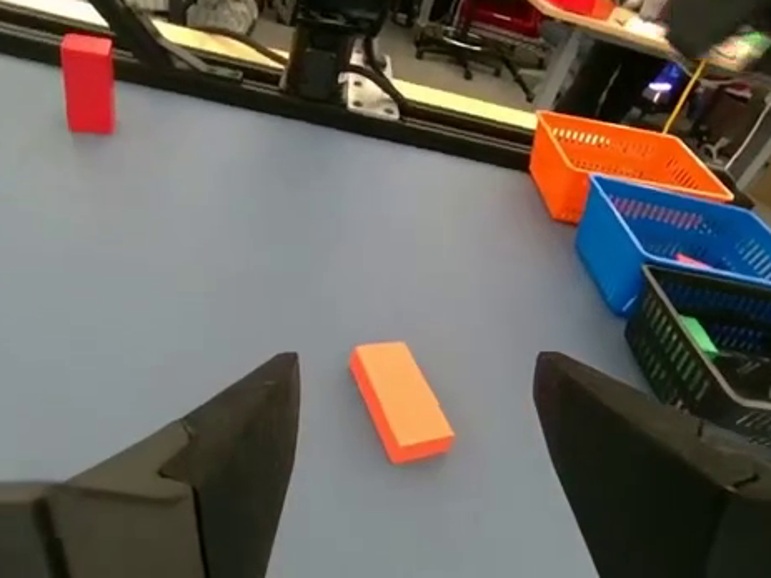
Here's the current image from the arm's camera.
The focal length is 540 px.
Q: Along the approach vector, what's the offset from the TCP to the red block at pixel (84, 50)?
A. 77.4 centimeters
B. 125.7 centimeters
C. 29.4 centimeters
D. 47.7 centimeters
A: C.
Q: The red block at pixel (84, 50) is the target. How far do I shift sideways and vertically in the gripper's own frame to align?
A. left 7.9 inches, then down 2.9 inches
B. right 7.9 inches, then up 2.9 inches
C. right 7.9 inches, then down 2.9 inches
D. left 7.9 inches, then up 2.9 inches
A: D.
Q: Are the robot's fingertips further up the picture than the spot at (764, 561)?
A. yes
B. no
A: A.
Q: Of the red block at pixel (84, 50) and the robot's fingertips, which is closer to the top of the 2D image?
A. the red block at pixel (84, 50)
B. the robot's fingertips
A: A.
